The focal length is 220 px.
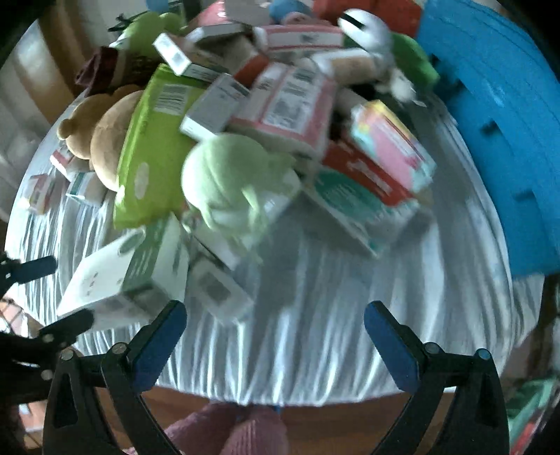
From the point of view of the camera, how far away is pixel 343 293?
6.98 inches

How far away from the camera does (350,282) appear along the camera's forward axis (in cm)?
18.0

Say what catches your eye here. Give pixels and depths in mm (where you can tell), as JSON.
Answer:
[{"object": "blue mat", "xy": [496, 123]}, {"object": "pale green plush", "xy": [231, 185], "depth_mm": 132}]

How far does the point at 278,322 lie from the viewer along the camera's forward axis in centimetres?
17.1

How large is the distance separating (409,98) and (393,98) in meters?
0.024

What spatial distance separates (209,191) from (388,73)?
0.291 m

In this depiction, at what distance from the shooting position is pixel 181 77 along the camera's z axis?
15.8 centimetres

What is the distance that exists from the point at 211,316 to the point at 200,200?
0.330ft

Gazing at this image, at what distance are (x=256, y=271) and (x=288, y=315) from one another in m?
0.047

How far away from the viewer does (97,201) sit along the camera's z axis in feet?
0.712

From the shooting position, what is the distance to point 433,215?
199mm

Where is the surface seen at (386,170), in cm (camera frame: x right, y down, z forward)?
(10.2, -5.9, 17.7)

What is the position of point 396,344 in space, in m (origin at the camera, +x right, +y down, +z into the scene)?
(0.049, 0.046, 0.070)

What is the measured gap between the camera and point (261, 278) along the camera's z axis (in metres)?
0.185

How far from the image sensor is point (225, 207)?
13.7cm
